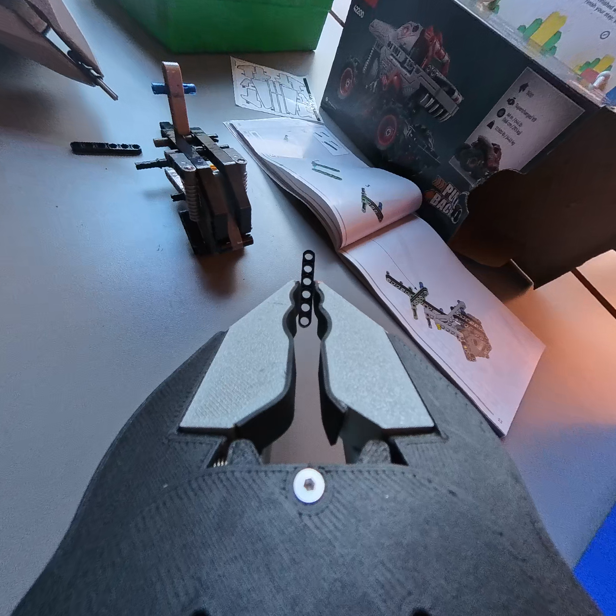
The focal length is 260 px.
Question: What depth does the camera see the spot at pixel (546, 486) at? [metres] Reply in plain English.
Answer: From the lens, the spot at pixel (546, 486) is about 0.188 metres away.

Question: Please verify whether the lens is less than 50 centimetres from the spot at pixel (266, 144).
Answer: Yes

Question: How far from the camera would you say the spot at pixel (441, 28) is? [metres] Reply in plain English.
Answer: The z-distance from the camera to the spot at pixel (441, 28) is 0.224 metres.

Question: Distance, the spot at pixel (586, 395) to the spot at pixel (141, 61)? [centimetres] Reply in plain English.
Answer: A straight line from the spot at pixel (586, 395) to the spot at pixel (141, 61) would be 57.2 centimetres long.

